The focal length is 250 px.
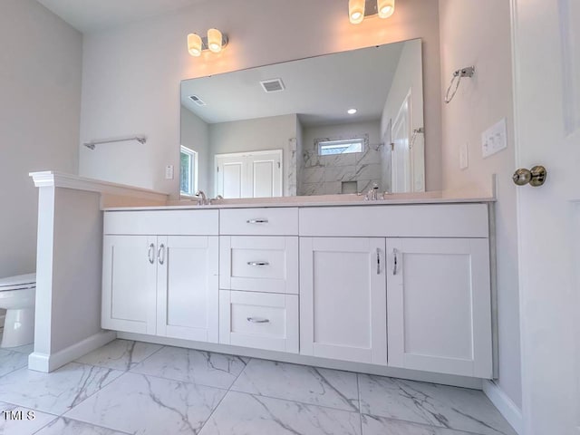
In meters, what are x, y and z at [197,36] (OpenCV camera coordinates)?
(-0.73, -1.41, 1.95)

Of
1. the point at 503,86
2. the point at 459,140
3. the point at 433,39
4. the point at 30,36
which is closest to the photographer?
the point at 503,86

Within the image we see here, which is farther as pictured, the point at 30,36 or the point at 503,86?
the point at 30,36

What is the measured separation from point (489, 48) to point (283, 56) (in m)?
1.28

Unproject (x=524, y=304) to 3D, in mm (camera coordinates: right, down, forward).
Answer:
(717, 268, 764)

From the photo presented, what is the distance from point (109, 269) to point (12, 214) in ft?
3.54

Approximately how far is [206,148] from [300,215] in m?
1.17

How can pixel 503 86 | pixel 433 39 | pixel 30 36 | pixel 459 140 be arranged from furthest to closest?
pixel 30 36
pixel 433 39
pixel 459 140
pixel 503 86

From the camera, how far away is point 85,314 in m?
1.51

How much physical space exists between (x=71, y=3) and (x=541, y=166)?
330 centimetres

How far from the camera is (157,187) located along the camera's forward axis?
6.96ft

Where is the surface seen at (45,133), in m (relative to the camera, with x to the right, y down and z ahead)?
(-2.09, -0.72, 2.14)

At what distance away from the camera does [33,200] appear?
2.03m

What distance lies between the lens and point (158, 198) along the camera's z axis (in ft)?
6.57

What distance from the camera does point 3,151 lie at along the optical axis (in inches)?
73.7

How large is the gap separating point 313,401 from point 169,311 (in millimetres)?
923

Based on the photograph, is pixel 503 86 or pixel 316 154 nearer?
pixel 503 86

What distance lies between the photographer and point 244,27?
6.31 feet

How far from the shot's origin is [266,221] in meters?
1.33

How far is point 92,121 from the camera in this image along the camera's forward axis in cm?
236

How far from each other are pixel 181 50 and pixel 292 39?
971mm

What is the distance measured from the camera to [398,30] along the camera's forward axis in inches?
64.4

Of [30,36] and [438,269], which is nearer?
[438,269]
